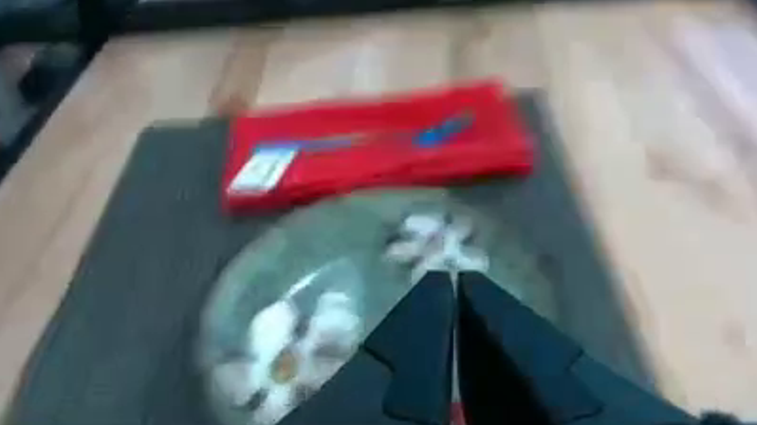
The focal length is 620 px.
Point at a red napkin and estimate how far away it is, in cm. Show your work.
Position in the image: (382, 145)
Endpoints: (227, 165), (526, 127)
Apparent size = √((526 - 227)² + (165 - 127)²) = 301 px
Physical size ≈ 24.5 cm
Depth = focal length × physical size / apparent size = 620 × 24.5 / 301 = 50.5 cm
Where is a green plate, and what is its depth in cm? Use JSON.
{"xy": [302, 325], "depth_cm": 37.8}
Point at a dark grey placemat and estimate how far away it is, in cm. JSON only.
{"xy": [90, 270], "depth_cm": 43.9}
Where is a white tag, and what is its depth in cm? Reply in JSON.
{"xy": [260, 171], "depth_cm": 48.7}
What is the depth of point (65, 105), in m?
0.633
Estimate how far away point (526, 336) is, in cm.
7.9
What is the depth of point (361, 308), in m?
0.391
